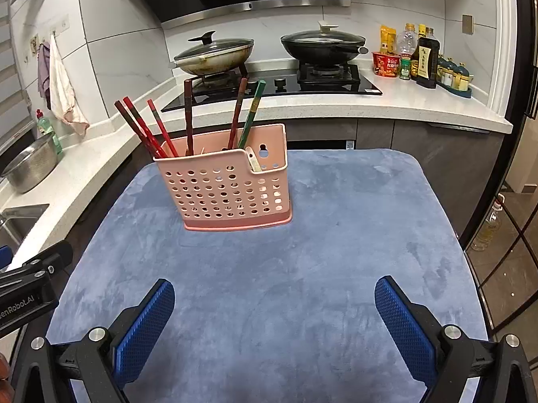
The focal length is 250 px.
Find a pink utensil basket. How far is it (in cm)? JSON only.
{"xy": [214, 189], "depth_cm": 34.3}
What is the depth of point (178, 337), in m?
0.272
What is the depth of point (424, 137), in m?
0.673
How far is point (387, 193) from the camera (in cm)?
42.4
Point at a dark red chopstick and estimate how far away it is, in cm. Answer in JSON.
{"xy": [234, 126], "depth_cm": 33.7}
